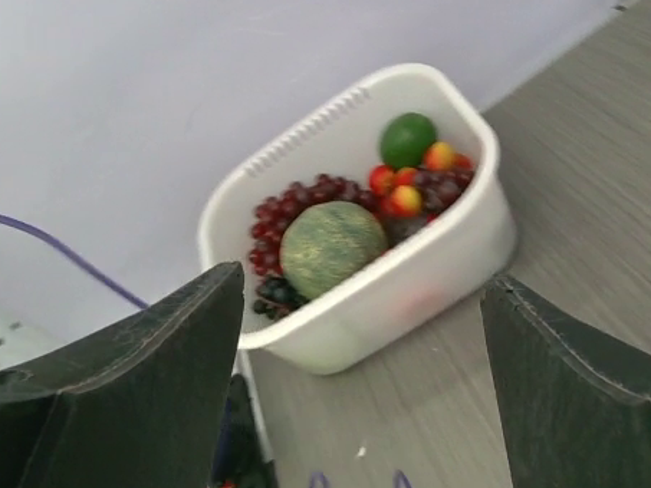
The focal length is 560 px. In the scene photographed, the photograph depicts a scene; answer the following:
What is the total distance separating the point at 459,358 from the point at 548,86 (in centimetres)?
38.2

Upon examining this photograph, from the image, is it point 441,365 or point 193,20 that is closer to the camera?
point 441,365

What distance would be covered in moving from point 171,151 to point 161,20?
0.170 metres

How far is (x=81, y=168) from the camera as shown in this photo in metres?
0.727

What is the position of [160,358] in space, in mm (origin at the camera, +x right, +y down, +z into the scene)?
(-27, 19, 96)

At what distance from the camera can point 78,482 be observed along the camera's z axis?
0.072m

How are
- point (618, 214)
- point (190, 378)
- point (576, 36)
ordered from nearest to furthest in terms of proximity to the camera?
point (190, 378) → point (618, 214) → point (576, 36)

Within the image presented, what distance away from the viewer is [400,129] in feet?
2.187

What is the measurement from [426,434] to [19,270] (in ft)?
1.937

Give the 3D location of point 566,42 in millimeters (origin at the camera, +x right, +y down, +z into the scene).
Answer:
(346, -290, 764)

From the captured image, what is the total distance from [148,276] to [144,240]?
67mm

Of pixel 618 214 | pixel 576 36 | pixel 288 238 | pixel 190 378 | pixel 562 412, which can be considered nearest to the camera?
pixel 562 412

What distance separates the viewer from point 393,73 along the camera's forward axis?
0.655 meters

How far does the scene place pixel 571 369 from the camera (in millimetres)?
83

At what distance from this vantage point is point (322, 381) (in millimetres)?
652

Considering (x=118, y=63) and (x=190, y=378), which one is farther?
(x=118, y=63)

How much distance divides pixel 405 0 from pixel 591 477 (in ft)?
2.328

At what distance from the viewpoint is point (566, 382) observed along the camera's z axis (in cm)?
8.5

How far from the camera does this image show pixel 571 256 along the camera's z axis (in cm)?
55.6

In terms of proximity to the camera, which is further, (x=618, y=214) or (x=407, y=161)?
(x=407, y=161)

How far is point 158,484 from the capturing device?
0.098 metres

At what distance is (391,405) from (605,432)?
53.1 centimetres

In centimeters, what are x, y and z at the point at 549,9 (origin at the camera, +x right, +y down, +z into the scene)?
(31.7, -33.3, 75.3)
